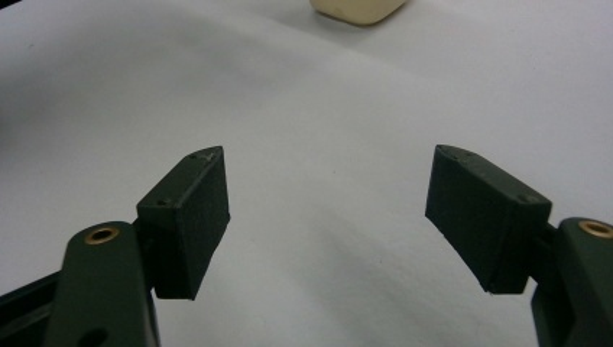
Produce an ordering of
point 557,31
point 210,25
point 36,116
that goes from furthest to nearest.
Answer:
point 210,25 → point 36,116 → point 557,31

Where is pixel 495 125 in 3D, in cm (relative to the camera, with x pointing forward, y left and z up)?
(19.0, -11.5, 2.9)

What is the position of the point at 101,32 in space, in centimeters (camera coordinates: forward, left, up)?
(34.5, 22.6, 15.6)

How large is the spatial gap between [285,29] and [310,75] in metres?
0.077

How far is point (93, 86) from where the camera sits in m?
0.281

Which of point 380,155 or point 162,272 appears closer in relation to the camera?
point 162,272

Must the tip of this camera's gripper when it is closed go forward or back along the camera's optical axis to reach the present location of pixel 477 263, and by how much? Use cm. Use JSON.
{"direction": "back", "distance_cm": 3.0}

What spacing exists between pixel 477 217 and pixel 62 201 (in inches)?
9.34

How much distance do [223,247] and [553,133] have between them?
0.197m

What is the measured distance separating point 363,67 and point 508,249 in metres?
0.195

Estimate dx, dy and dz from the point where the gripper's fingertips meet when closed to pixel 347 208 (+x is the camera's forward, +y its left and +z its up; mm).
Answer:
(57, -14, -13)

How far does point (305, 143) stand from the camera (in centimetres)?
20.2

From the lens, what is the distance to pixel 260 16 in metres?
0.313

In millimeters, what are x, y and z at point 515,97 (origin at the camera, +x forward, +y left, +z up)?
(201, -135, 49)

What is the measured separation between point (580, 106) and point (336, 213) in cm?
16.3

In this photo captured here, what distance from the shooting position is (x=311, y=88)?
0.769 feet

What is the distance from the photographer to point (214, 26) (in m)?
0.314

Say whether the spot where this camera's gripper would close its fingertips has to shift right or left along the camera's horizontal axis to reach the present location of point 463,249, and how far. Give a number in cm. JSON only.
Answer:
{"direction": "right", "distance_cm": 3.6}

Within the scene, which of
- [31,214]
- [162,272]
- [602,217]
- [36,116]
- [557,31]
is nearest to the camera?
[162,272]

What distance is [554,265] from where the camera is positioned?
0.067 m

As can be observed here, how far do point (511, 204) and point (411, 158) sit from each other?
0.377ft

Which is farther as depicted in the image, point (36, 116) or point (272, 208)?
point (36, 116)

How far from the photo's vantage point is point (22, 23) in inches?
15.10

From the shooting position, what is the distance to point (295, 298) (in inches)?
5.71

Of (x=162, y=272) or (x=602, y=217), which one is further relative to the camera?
(x=602, y=217)

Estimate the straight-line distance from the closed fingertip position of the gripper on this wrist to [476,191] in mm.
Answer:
47

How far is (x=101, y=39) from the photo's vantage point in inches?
13.14
